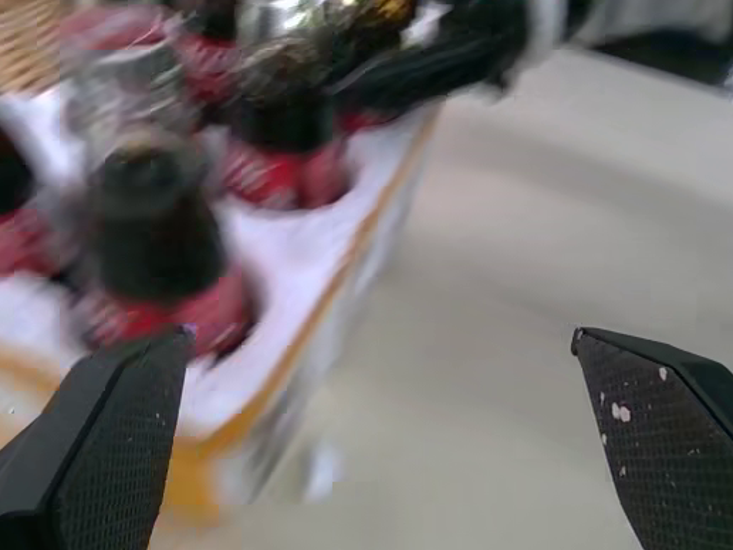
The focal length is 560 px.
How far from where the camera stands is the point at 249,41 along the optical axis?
8.42 inches

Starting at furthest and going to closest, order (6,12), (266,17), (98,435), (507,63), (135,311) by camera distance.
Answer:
(6,12), (507,63), (266,17), (135,311), (98,435)

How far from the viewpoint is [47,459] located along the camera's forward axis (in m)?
0.058

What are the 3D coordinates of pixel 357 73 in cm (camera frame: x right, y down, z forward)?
(-0.4, -8.6, 24.4)

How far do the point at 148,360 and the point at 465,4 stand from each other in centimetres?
23.3

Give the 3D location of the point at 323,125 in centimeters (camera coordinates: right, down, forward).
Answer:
(-1.8, -6.2, 23.5)

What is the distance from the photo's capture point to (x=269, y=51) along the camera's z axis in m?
0.214

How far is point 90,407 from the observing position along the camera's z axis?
2.57 inches

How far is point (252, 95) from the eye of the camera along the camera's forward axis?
222 millimetres

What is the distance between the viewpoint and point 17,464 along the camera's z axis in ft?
0.190

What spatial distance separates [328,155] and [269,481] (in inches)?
5.78

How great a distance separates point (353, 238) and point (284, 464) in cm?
10.9

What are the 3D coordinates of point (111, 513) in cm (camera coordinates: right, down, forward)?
(-3.1, 2.9, 6.5)

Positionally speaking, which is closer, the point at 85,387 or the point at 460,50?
the point at 85,387

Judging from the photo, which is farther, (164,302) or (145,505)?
(164,302)

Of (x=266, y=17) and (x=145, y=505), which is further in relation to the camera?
(x=266, y=17)

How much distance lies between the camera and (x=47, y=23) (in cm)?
39.4

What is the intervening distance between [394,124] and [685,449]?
9.76 inches

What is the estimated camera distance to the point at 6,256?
0.179 metres

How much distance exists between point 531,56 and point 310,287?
6.09 inches

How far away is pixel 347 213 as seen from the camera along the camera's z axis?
9.40 inches

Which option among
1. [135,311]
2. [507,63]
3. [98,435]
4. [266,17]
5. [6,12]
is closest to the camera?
[98,435]
